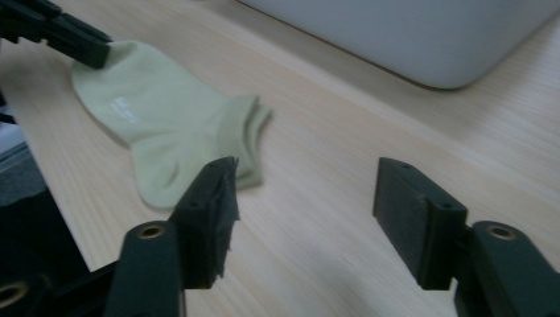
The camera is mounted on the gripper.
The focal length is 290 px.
The z-distance from the camera to the spot at pixel <396, 90> is 8 inches.
From the camera's viewpoint, the farther of the spot at pixel <400, 169> and the spot at pixel <75, 81> is the spot at pixel <75, 81>.
The estimated depth of the spot at pixel <272, 82> from the camera is 9 inches.
In this image, the depth of the spot at pixel <458, 119> is roughly 8 inches.
